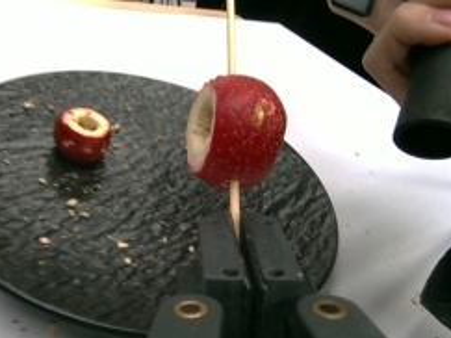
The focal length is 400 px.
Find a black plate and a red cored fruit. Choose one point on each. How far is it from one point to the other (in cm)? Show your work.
Black plate: at (2, 182), depth: about 18.6 cm
Red cored fruit: at (80, 127), depth: about 22.1 cm
Gap across the image: about 4.3 cm
Depth gap = 22.1 - 18.6 = 3.5 cm
Straight-line distance = sqrt(gap across the image^2 + depth gap^2) = sqrt(4.3^2 + 3.5^2) = 5.5 cm
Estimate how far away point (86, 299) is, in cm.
14.7
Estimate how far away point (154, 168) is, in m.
0.236
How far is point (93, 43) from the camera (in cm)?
36.3
